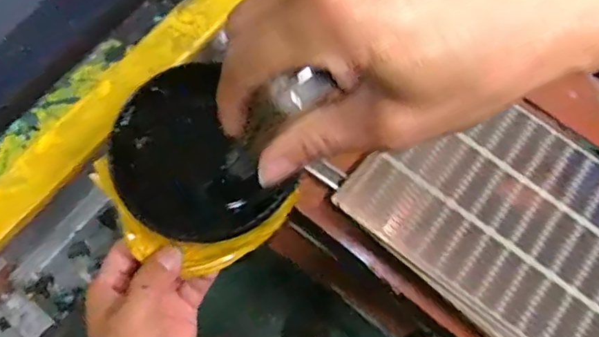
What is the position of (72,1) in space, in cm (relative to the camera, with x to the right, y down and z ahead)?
(-24.1, -17.7, 55.0)

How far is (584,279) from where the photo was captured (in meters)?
0.920

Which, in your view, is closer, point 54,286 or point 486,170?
point 54,286

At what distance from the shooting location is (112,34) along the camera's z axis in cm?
52.0

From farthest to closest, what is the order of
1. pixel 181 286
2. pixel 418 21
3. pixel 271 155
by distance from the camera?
pixel 181 286
pixel 271 155
pixel 418 21

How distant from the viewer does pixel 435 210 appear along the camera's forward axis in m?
0.908

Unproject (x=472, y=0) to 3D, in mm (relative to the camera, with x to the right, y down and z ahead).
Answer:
(53, -52, 178)

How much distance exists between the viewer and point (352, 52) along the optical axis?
0.569ft

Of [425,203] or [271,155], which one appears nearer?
[271,155]

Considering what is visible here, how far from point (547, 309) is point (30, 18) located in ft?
2.772

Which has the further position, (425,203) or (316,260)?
(316,260)

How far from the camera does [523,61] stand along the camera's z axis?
0.184m

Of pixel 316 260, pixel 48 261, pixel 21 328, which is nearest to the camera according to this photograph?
pixel 21 328

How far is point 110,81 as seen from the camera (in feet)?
1.561

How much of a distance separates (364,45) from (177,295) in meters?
0.271

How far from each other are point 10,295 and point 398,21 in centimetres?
56.5

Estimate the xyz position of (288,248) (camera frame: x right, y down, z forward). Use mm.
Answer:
(-26, 169, 1140)

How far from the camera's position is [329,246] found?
1133 millimetres

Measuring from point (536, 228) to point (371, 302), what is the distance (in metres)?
0.355

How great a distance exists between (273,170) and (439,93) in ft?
0.234

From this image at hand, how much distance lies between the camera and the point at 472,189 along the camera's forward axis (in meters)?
0.923

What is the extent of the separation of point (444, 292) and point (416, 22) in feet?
2.587
